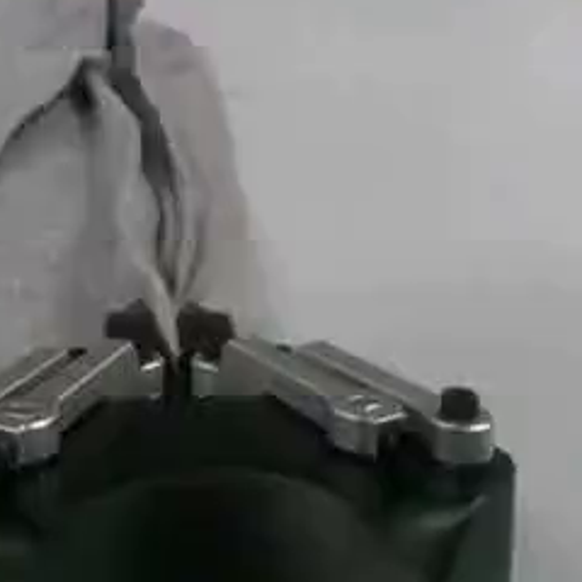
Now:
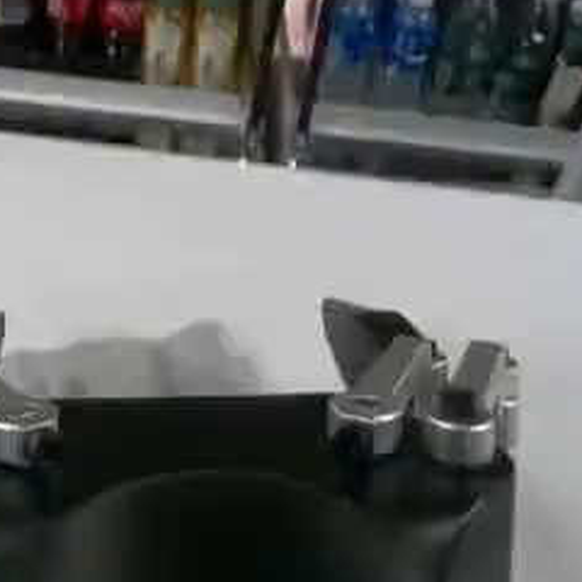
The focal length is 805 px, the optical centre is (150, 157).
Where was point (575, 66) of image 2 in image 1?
out of view
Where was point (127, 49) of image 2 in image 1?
out of view
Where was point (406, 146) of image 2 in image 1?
hidden
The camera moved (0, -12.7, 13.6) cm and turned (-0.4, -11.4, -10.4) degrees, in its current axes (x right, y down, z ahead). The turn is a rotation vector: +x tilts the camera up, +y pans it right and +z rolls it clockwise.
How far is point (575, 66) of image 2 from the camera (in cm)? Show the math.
In image 1: out of view, so can't triangulate
Depth ≈ 108.1 cm
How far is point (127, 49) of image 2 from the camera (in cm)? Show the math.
In image 1: out of view, so can't triangulate
Depth ≈ 113.5 cm
